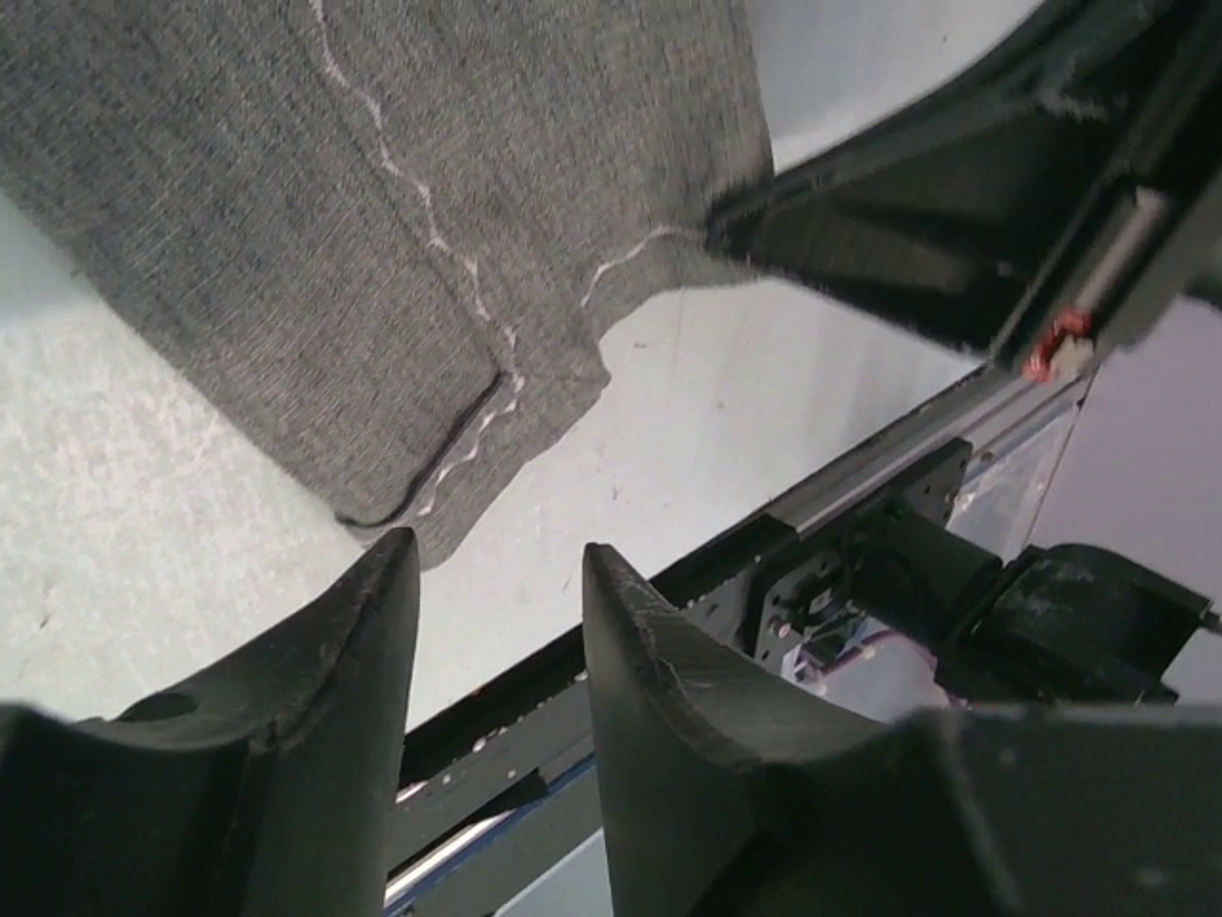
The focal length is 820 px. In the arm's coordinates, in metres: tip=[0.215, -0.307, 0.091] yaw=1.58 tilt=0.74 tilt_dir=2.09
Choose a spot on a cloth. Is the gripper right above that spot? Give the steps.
Cloth: at (369, 191)
Going straight down, the gripper lands at: (294, 402)
Error right in the picture ≈ 0.026 m
Error up in the picture ≈ 0.048 m
Picture right, in the arm's axes = (cos(yaw), sin(yaw)) = (cos(1.58), sin(1.58)) = (-0.009, 1.000)
Picture up, in the arm's axes = (-sin(yaw), cos(yaw)) = (-1.000, -0.009)
Move = error right * picture right + error up * picture up = 0.026 * (-0.009, 1.000) + 0.048 * (-1.000, -0.009) = (-0.048, 0.026) m
Goal = tip + move = (0.215, -0.307) + (-0.048, 0.026) = (0.167, -0.281) m
Distance to move = sqrt((-0.048)^2 + 0.026^2) = 0.055 m
Lined up (within 0.02 m)? 0.055 >= 0.02, so no
